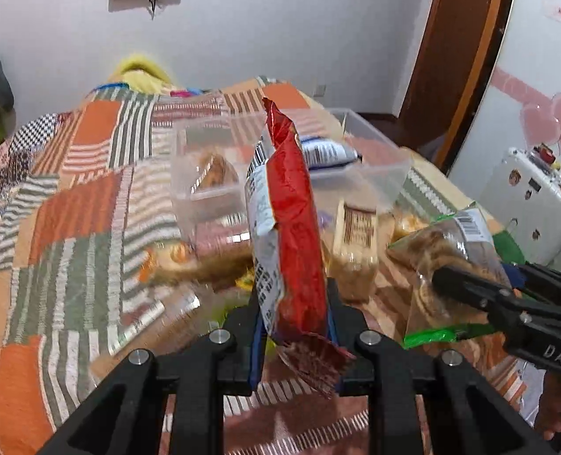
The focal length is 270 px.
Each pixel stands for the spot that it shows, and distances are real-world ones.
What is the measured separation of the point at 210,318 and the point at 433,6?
2.504m

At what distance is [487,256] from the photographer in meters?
0.133

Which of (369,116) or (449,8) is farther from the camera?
(369,116)

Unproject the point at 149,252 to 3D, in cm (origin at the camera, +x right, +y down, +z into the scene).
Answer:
(-11.9, 2.3, 22.4)

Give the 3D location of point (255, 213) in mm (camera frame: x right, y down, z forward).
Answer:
(-8, -4, 89)

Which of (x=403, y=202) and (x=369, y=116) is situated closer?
(x=403, y=202)

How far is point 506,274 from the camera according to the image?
139 millimetres

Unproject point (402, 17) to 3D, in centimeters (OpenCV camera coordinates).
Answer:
(93.6, -165.4, 149.2)

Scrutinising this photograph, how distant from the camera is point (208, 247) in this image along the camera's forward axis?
20.5 cm

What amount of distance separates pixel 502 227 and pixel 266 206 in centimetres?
40.3

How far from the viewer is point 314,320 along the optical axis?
3.13 inches

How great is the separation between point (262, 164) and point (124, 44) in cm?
160.0

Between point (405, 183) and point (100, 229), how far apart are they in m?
0.410

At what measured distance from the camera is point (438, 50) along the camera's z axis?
4.928 feet

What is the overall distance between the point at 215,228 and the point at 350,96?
2.097 meters

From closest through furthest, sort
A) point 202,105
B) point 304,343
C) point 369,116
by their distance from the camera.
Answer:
point 304,343
point 202,105
point 369,116

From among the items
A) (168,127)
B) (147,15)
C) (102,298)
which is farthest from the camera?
(147,15)

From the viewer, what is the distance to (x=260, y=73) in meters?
1.533

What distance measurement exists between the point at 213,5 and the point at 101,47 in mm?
664

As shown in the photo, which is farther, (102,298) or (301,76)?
(301,76)

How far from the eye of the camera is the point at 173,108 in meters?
0.598

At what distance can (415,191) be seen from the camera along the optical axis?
0.340 m

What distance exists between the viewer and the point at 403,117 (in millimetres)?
2086
